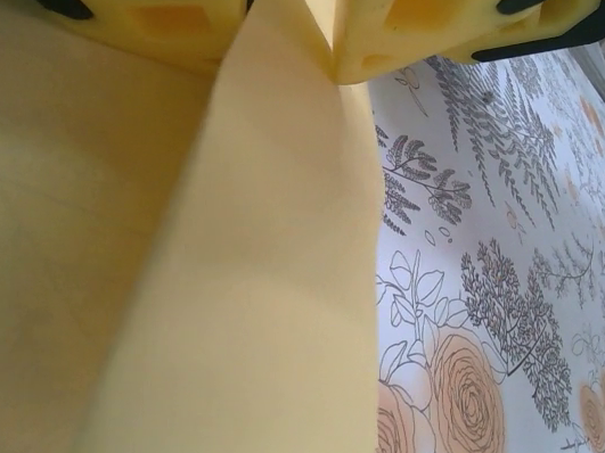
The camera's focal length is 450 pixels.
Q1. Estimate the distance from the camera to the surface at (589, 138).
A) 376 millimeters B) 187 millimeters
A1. A)

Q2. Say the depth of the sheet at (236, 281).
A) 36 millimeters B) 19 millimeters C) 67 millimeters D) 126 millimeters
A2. C)

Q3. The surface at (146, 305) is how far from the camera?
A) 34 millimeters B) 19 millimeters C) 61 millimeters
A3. C)

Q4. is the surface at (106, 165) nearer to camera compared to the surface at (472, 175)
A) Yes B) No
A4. A)

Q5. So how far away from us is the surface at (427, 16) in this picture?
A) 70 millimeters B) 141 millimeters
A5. A)

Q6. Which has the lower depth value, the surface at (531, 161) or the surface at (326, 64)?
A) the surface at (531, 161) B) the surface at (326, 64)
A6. B)

